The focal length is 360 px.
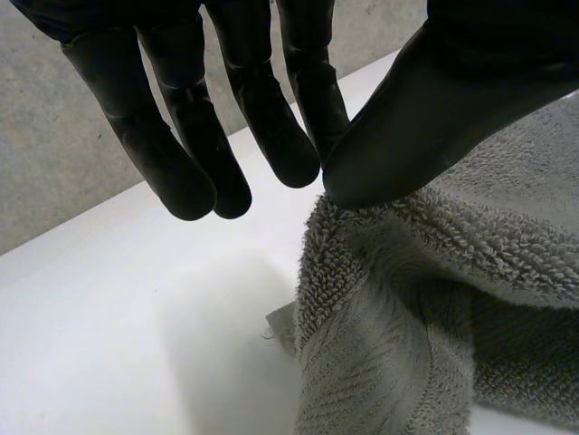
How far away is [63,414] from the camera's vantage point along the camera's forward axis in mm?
228

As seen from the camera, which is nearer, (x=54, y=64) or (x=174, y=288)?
(x=174, y=288)

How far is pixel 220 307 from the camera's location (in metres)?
0.264

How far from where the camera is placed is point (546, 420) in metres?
0.131

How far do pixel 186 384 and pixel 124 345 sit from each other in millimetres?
82

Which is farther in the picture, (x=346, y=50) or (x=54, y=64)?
(x=346, y=50)

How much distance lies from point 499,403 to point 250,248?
220 millimetres

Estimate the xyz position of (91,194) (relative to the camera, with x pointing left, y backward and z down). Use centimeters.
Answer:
(34.7, -61.6, -4.6)

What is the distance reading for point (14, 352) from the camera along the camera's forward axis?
12.30 inches

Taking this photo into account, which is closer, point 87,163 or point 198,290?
point 198,290

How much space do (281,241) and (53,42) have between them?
0.500 meters

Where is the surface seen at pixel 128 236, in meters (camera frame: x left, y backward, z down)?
(0.206, -0.449, 0.020)

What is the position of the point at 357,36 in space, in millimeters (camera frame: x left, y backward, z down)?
(-151, -790, -411)

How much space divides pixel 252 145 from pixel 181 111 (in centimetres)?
45.8

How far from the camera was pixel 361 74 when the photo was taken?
75.4 centimetres

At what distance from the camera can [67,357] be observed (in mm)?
279

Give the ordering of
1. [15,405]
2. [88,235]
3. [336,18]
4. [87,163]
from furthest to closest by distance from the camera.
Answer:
[336,18] > [87,163] > [88,235] > [15,405]

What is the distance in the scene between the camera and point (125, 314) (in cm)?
30.0

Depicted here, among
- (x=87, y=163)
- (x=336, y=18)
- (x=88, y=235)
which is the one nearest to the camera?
(x=88, y=235)

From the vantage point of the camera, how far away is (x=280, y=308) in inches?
9.13

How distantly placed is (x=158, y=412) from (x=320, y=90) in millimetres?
195

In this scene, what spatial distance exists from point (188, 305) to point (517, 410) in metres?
0.221

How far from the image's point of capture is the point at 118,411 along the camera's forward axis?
21.4cm
